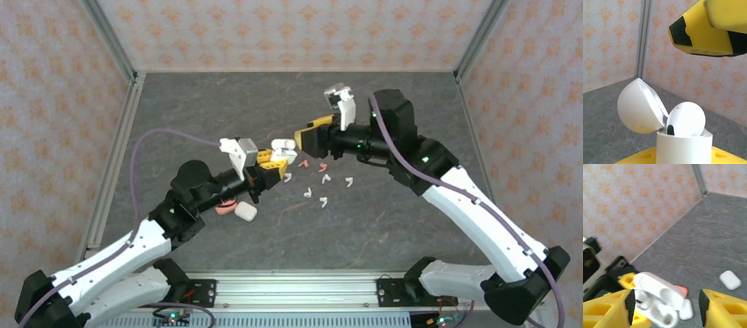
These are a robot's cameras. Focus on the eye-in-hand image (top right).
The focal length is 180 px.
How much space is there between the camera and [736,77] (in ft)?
2.260

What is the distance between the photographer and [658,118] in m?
0.061

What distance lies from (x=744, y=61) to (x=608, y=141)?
0.545 m

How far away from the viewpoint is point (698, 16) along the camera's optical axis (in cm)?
14.0

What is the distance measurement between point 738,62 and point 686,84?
10.09 inches

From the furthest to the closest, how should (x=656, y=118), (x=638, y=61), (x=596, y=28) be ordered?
(x=638, y=61)
(x=596, y=28)
(x=656, y=118)

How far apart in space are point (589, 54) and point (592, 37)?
2.55 inches

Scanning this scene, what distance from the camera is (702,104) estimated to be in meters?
0.803

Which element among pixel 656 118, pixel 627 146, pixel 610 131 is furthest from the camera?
pixel 610 131

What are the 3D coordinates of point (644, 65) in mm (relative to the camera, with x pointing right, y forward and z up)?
(-105, 932, 85)

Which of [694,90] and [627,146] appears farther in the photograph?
[694,90]

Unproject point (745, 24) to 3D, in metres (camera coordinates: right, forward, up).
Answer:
(0.039, 0.083, 0.027)

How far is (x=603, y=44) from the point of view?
740 mm

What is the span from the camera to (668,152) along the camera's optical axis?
57 millimetres

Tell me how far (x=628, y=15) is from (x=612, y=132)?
505 millimetres

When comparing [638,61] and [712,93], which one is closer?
[712,93]

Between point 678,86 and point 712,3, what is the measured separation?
0.775 metres

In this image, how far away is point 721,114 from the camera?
763 millimetres

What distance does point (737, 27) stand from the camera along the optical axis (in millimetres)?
87

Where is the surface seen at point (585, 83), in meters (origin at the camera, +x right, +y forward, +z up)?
(-0.311, 0.726, -0.008)

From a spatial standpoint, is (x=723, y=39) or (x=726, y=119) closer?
(x=723, y=39)

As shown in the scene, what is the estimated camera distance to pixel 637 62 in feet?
3.047
